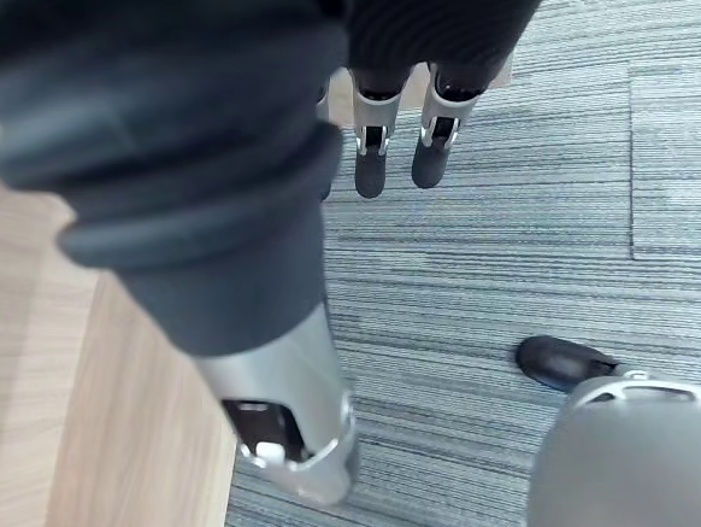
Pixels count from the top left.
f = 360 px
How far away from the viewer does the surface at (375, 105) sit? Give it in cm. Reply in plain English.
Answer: Relative to the camera, the surface at (375, 105) sits at a depth of 12.4 centimetres.
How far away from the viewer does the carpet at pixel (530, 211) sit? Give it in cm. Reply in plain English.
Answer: Relative to the camera, the carpet at pixel (530, 211) sits at a depth of 58.7 centimetres.
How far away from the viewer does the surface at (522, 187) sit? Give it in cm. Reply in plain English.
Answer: Relative to the camera, the surface at (522, 187) sits at a depth of 59.9 centimetres.
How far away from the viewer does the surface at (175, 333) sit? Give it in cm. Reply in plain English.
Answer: Relative to the camera, the surface at (175, 333) sits at a depth of 7.1 centimetres.
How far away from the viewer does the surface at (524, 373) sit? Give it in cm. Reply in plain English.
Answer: Relative to the camera, the surface at (524, 373) sits at a depth of 53.9 centimetres.
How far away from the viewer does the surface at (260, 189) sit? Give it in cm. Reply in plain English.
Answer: Relative to the camera, the surface at (260, 189) sits at a depth of 5.3 centimetres.
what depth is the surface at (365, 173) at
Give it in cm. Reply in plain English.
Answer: The surface at (365, 173) has a depth from the camera of 20.3 centimetres.
